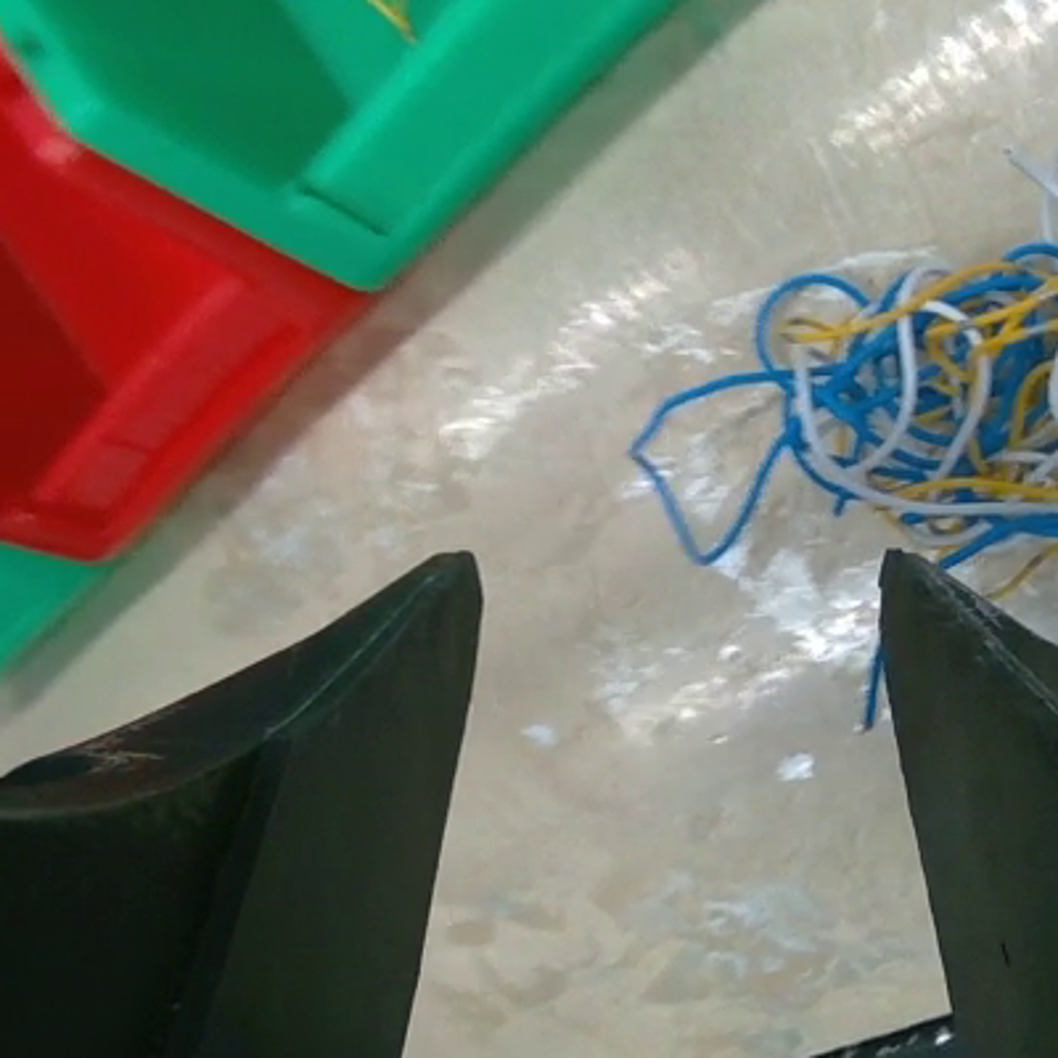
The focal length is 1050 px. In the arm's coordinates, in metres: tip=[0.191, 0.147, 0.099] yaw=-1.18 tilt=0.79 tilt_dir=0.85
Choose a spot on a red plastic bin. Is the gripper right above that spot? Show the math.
Red plastic bin: pixel (43, 334)
Where the gripper would land: (844, 466)
Offset right in the image: about -0.227 m
Offset up in the image: about 0.023 m
Image right, in the arm's axes = (cos(yaw), sin(yaw)) = (cos(-1.18), sin(-1.18)) = (0.381, -0.925)
Image up, in the arm's axes = (-sin(yaw), cos(yaw)) = (0.925, 0.381)
Move = offset right * image right + offset up * image up = -0.227 * (0.381, -0.925) + 0.023 * (0.925, 0.381) = (-0.065, 0.219) m
New position = tip + move = (0.191, 0.147) + (-0.065, 0.219) = (0.126, 0.366) m
Distance to move = sqrt((-0.065)^2 + 0.219^2) = 0.228 m
Lined up (within 0.02 m)? 0.228 >= 0.02, so no
